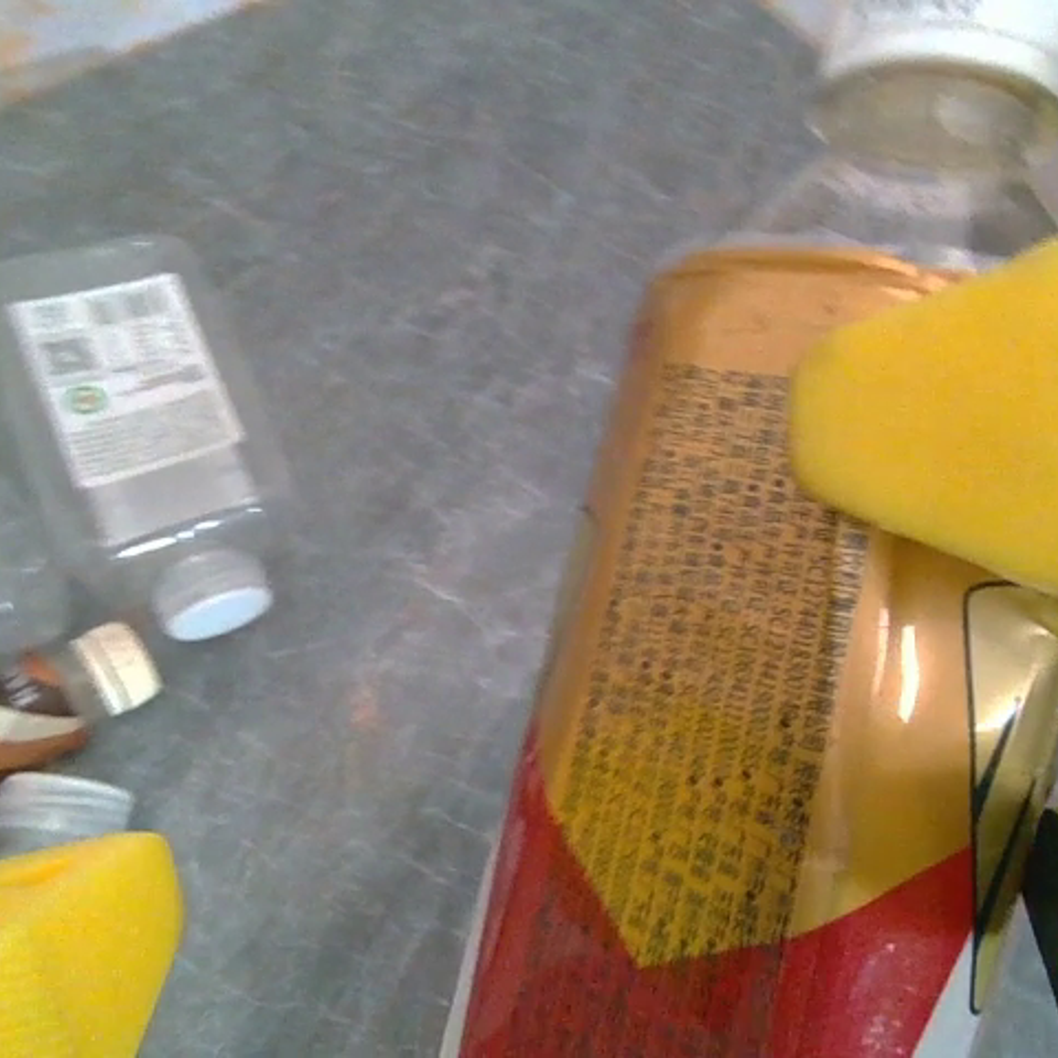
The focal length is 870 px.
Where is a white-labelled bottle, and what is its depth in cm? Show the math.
Location: (124, 408)
Endpoints: (64, 250), (215, 636)
Apparent size = sqrt((215 - 64)^2 + (636 - 250)^2) = 414 px
Physical size ≈ 16.6 cm
Depth = focal length * physical size / apparent size = 870 * 16.6 / 414 = 34.9 cm
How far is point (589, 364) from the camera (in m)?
0.457
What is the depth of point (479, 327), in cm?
44.8
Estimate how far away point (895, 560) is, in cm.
8.8
